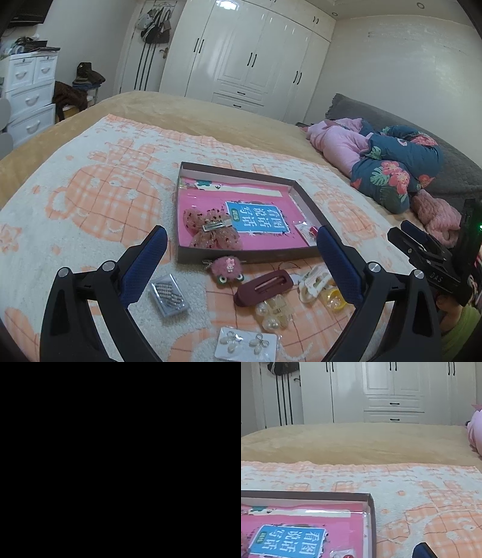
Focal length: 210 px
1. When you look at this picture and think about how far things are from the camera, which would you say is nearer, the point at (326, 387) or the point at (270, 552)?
point at (270, 552)
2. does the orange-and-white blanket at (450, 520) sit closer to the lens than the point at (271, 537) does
No.
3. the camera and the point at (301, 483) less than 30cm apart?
No.
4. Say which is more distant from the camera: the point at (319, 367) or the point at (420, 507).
point at (319, 367)
